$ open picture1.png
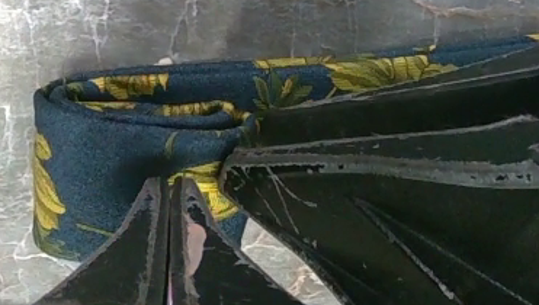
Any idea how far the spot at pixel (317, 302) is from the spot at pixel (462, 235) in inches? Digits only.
3.6
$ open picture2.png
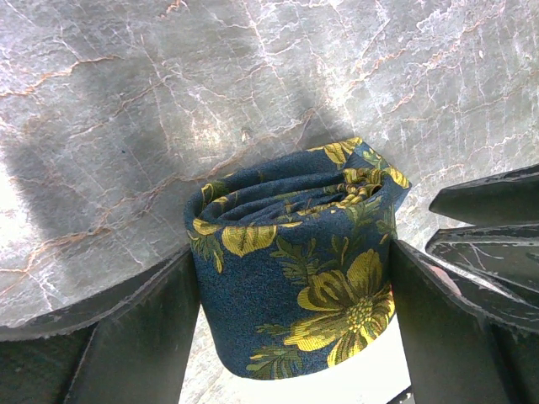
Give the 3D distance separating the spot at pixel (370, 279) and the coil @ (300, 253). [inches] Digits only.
1.2
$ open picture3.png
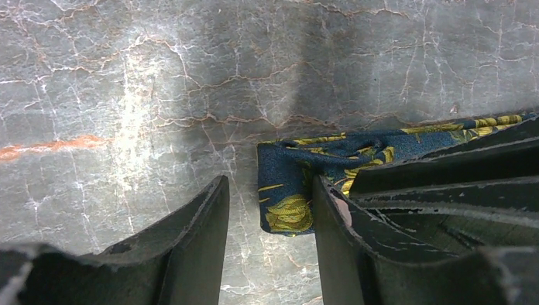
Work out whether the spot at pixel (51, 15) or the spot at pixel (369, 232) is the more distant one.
spot at pixel (51, 15)
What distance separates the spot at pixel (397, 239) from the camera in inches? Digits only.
3.2
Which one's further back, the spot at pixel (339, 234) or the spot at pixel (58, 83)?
spot at pixel (58, 83)
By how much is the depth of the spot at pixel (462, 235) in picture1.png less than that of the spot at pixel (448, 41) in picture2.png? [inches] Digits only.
3.2
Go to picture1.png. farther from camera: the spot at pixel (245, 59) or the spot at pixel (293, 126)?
spot at pixel (245, 59)
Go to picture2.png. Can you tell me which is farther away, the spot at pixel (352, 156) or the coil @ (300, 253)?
spot at pixel (352, 156)
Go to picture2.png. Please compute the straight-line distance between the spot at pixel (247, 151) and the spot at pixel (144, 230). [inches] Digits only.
2.2
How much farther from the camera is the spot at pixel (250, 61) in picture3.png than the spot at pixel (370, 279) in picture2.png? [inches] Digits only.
1.2
